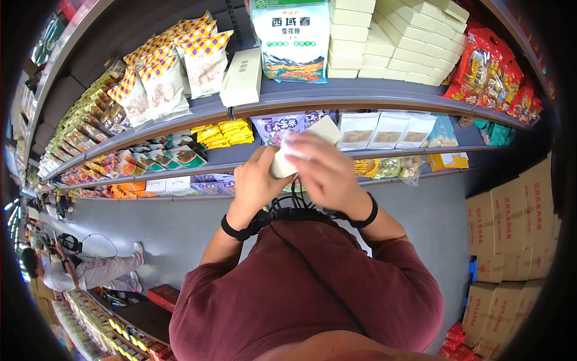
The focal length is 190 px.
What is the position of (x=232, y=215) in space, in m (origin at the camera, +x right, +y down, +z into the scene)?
(-0.103, 0.085, 0.345)

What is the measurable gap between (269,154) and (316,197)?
0.115 meters

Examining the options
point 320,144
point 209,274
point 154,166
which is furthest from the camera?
point 154,166

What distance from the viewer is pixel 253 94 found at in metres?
0.424

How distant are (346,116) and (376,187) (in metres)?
0.748

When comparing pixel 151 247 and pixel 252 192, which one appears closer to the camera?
pixel 252 192

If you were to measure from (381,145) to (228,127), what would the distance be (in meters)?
0.774

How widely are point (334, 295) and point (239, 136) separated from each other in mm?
832

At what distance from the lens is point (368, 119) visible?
2.388ft

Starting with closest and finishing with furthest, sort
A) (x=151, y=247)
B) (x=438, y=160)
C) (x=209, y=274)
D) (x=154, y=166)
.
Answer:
1. (x=209, y=274)
2. (x=154, y=166)
3. (x=438, y=160)
4. (x=151, y=247)

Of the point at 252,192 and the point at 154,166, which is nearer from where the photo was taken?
the point at 252,192

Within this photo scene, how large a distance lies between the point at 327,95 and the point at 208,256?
518 mm

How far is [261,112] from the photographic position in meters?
0.512

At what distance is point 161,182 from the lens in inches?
48.48

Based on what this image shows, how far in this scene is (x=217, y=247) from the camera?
0.353m

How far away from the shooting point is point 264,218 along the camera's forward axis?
0.400 metres

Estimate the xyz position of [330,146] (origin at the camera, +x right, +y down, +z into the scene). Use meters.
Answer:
(0.064, -0.035, 0.249)

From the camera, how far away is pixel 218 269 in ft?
1.041

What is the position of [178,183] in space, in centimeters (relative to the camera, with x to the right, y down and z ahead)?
(-81.8, 8.2, 125.0)

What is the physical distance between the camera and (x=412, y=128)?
2.459 feet

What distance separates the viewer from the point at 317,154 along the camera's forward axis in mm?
239

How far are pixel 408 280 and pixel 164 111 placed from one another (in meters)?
0.703
